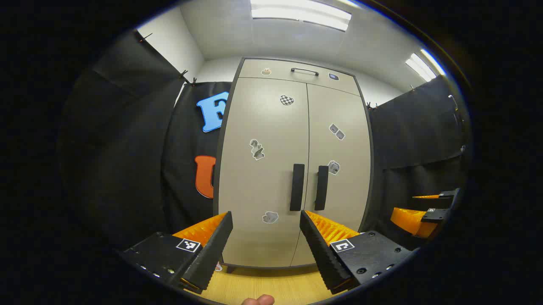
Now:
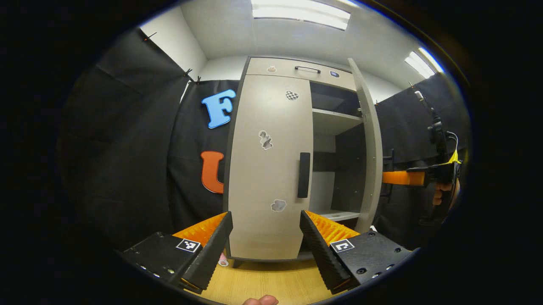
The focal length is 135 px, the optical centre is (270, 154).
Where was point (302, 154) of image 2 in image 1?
[295, 164]
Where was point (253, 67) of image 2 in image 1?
[247, 70]
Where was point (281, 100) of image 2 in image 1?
[275, 104]
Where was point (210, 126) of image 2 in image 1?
[204, 130]
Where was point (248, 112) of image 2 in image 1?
[240, 117]
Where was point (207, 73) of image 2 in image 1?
[204, 75]
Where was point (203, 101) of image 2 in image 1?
[198, 103]
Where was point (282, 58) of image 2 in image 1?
[278, 60]
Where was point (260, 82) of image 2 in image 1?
[254, 86]
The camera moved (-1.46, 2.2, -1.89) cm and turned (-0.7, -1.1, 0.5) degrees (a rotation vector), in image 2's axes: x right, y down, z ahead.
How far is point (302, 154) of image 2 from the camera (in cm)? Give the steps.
Same point in image 1: (295, 164)
Lens distortion: small
Without the rotation = (295, 164) rotated by (0.7, 1.1, -0.5) degrees = (298, 162)
Disparity in y = 162 − 154 = 8 px, too small to triangulate
Estimated depth ≈ 34.9 cm
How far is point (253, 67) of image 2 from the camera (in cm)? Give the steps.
Same point in image 1: (247, 70)
Lens distortion: too large to triangulate
Estimated depth ≈ 42.7 cm
